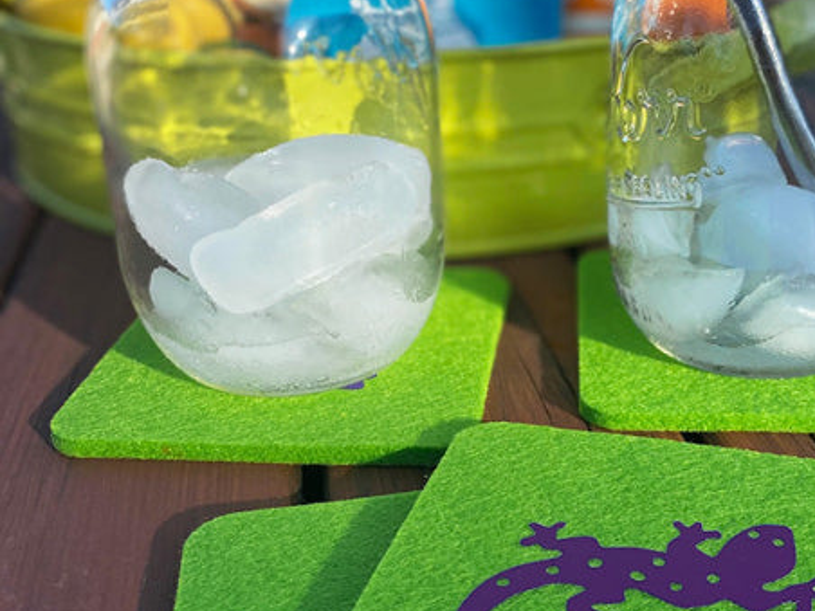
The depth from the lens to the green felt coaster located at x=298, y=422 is 43.8 cm.
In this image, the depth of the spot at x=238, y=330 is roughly 43.8 cm.
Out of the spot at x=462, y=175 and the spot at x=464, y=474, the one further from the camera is the spot at x=462, y=175.
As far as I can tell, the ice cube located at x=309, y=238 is 43.6 cm from the camera.
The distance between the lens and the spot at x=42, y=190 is 59.1 cm.
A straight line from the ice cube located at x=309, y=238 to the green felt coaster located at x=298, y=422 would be 4.1 cm long.
